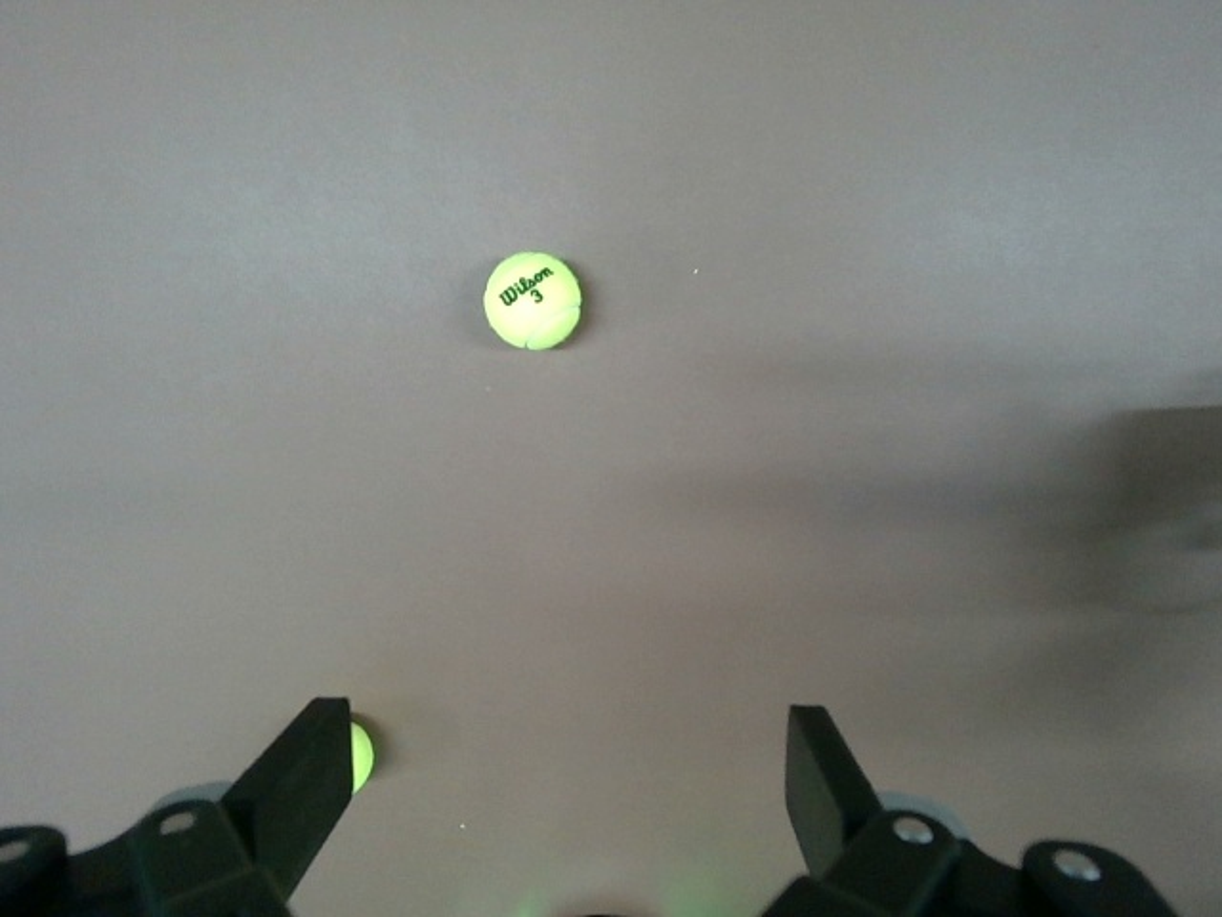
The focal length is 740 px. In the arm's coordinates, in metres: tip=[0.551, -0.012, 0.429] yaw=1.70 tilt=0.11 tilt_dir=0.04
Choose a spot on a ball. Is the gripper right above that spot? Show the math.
Ball: at (531, 297)
Going straight down, the gripper lands at: (609, 439)
Offset right in the picture ≈ -0.049 m
Offset up in the picture ≈ 0.110 m
Picture right, in the arm's axes = (cos(yaw), sin(yaw)) = (cos(1.70), sin(1.70)) = (-0.129, 0.992)
Picture up, in the arm's axes = (-sin(yaw), cos(yaw)) = (-0.992, -0.129)
Move = offset right · picture right + offset up · picture up = -0.049 · (-0.129, 0.992) + 0.110 · (-0.992, -0.129) = (-0.103, -0.063) m
Goal = tip + move = (0.551, -0.012) + (-0.103, -0.063) = (0.448, -0.075) m
Distance to move = √((-0.103)² + (-0.063)²) = 0.121 m
Lined up (within 0.02 m)? 0.121 ≥ 0.02, so no
